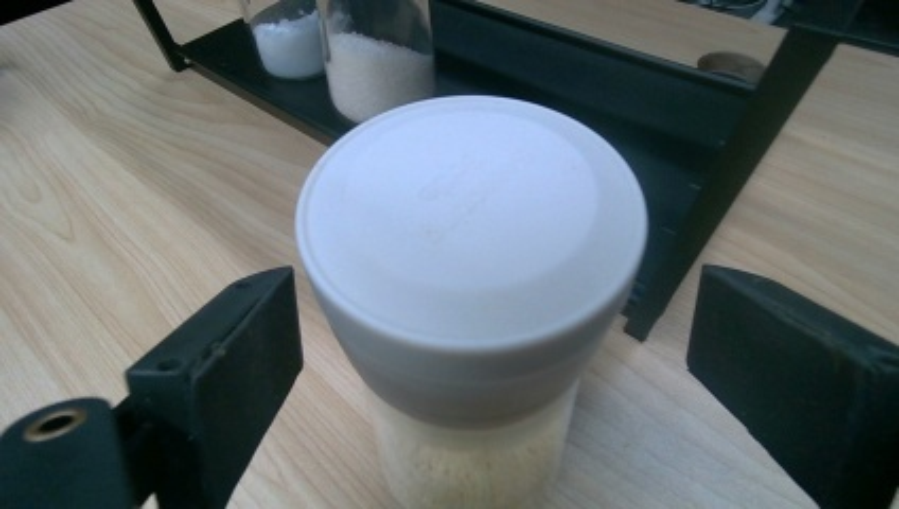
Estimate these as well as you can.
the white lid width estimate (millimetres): 50
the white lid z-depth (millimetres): 68
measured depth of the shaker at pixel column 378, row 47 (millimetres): 222
